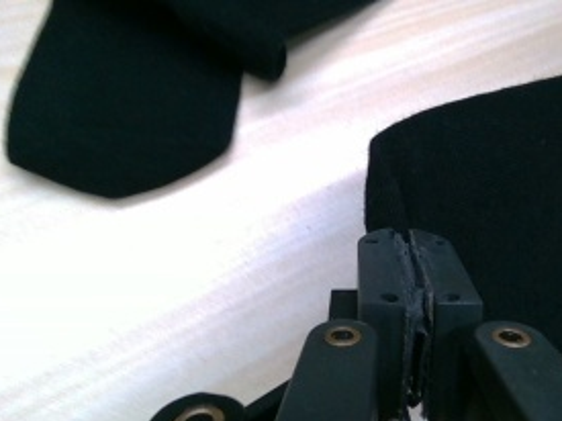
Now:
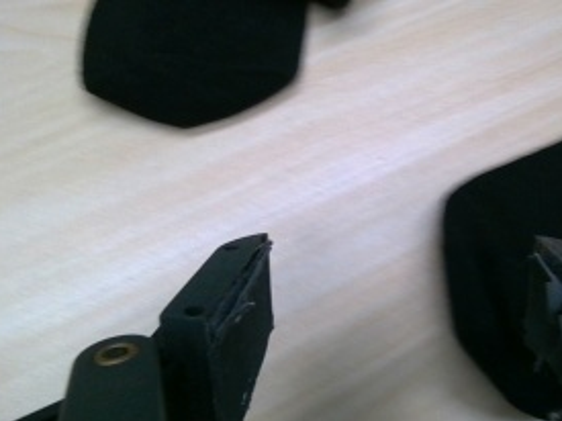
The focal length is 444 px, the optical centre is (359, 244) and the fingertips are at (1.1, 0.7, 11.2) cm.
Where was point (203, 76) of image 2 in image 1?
[134, 148]
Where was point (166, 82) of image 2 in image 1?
[96, 154]
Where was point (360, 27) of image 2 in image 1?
[293, 98]
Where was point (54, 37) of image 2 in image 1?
out of view
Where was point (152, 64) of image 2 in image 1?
[82, 136]
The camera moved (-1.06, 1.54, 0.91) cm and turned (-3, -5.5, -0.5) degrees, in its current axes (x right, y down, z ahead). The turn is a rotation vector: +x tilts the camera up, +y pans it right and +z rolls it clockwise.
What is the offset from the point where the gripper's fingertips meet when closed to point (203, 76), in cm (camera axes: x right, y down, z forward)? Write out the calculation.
In image 1: (134, 148)
Lens distortion: small
With the camera's turn undone = (134, 148) rotated by (3, 5.5, 0.5) degrees = (184, 126)
Parallax in y = 126 - 76 = 50 px
Pixels from centre = 126 - 244 = -118 px
Depth = (focal length × move down - pixels from centre × move ahead) / parallax = (444 × 1.54 - (-118) × 0.91) / 50 = (683.76 - (-107.38)) / 50 = 791.14 / 50 = 15.8 cm
Right of the camera = (x - centre x) × depth / focal length = (203 - 359) × 15.8 / 444 = -5.6 cm
Down from the camera = (y - centre y) × depth / focal length = (76 - 244) × 15.8 / 444 = -6.0 cm
From the fingertips = (right, down, depth) - fingertips = (-5.6, -6.0, 15.8) - (1.1, 0.7, 11.2) = (-6.7, -6.7, 4.6) cm
Between the fingers? no
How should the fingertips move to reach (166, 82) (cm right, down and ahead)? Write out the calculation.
In image 1: (96, 154)
Lens distortion: small
With the camera's turn undone = (96, 154) rotated by (3, 5.5, 0.5) degrees = (149, 133)
Parallax in y = 133 - 82 = 51 px
Pixels from centre = 133 - 244 = -111 px
Depth = (focal length × move down - pixels from centre × move ahead) / parallax = (444 × 1.54 - (-111) × 0.91) / 51 = (683.76 - (-101.01)) / 51 = 784.77 / 51 = 15.4 cm
Right of the camera = (x - centre x) × depth / focal length = (166 - 359) × 15.4 / 444 = -6.7 cm
Down from the camera = (y - centre y) × depth / focal length = (82 - 244) × 15.4 / 444 = -5.6 cm
From the fingertips = (right, down, depth) - fingertips = (-6.7, -5.6, 15.4) - (1.1, 0.7, 11.2) = (-7.8, -6.3, 4.2) cm
Between the fingers? no
